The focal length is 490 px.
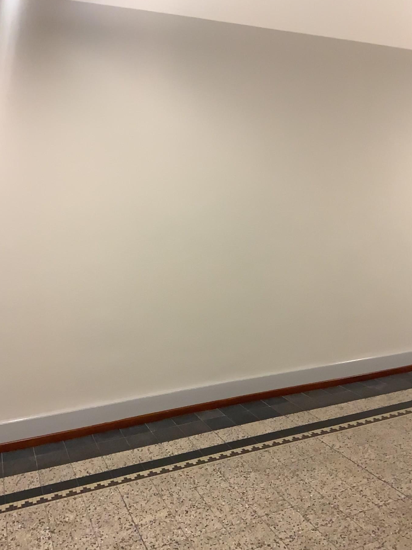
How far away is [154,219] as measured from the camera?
11.9ft

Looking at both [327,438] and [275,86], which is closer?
[327,438]

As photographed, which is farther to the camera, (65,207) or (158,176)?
(158,176)

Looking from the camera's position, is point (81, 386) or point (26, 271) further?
point (81, 386)

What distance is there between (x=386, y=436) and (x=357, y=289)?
57.5 inches

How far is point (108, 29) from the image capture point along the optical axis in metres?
3.34

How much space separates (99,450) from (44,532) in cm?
83

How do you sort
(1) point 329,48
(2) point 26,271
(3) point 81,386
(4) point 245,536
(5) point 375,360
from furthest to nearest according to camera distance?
(5) point 375,360, (1) point 329,48, (3) point 81,386, (2) point 26,271, (4) point 245,536

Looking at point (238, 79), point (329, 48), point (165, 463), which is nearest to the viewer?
point (165, 463)

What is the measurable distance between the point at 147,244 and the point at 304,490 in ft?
6.42

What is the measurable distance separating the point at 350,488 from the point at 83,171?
2.62 metres

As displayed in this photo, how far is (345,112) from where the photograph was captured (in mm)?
4230

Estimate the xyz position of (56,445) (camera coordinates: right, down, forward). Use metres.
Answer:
(-1.02, 1.16, 3.32)

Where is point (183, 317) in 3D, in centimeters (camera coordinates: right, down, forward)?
(-17, 33, 381)

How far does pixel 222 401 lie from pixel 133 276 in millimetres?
1272

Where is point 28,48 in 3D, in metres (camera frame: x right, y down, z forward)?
(-1.16, -1.48, 3.15)

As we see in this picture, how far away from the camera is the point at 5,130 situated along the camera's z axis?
10.3ft

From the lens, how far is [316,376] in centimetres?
433

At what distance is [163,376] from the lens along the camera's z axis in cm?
378

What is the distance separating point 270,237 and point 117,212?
1301 millimetres

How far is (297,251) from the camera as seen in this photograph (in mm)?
4162

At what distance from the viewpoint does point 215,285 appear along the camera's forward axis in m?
3.89

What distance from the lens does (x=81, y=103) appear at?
3.32 metres
